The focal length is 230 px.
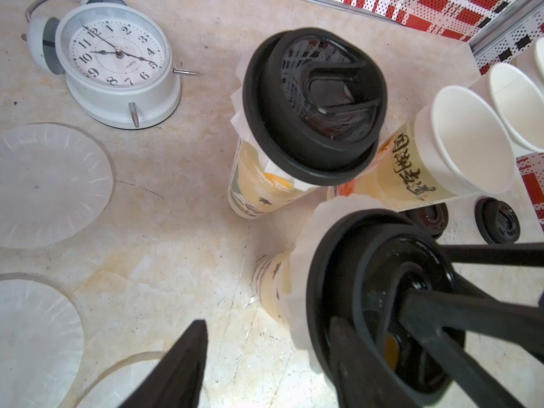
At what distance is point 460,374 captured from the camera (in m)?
0.094

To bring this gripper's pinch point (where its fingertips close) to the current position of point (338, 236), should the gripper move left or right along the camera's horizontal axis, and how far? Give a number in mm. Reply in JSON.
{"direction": "right", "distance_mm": 34}

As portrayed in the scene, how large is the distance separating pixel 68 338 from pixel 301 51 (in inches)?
11.02

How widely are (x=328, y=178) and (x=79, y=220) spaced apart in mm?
244

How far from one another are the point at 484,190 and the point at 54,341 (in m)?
0.363

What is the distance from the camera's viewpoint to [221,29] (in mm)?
340

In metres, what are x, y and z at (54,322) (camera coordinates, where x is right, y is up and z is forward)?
(-0.191, -0.097, 0.198)

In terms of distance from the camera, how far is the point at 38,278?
20.5 centimetres

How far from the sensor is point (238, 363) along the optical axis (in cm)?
24.0

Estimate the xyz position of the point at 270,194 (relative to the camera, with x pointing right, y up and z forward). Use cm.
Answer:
(-0.1, 0.7, 17.4)

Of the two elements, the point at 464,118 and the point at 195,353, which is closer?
the point at 195,353

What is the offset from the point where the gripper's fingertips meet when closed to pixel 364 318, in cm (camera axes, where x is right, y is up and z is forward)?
(4.1, 0.4, 0.3)

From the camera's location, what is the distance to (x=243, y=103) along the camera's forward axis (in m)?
0.122

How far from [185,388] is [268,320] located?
7.69 inches

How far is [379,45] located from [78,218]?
0.562 m

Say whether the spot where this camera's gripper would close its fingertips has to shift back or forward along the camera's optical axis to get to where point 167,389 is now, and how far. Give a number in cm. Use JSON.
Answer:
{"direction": "back", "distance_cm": 3.5}

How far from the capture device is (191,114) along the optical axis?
0.291 m

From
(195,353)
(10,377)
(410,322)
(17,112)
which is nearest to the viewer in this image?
(195,353)

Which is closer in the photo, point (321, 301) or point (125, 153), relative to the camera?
point (321, 301)

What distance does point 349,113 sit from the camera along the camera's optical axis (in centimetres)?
12.3

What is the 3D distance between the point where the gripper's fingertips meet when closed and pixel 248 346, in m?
0.180

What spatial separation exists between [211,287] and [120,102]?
0.202 metres

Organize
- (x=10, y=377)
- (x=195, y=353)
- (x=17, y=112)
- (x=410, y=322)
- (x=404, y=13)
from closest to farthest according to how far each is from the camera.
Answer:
(x=195, y=353), (x=410, y=322), (x=10, y=377), (x=17, y=112), (x=404, y=13)

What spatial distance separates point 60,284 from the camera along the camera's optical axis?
0.685 ft

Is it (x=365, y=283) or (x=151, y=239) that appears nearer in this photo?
(x=365, y=283)

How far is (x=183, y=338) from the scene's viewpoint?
0.264 feet

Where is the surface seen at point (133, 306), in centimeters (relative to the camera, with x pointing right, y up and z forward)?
(-13.6, -9.4, 22.3)
